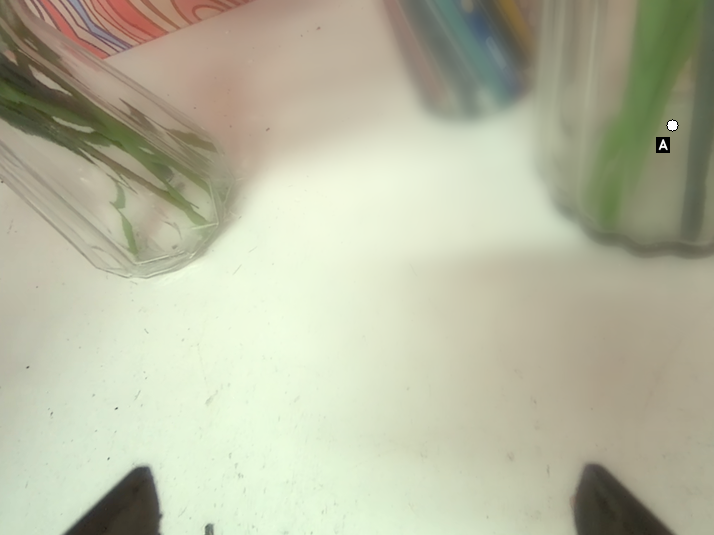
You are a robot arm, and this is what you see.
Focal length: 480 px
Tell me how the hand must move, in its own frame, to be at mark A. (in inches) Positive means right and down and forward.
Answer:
[3.7, -1.8, 3.4]
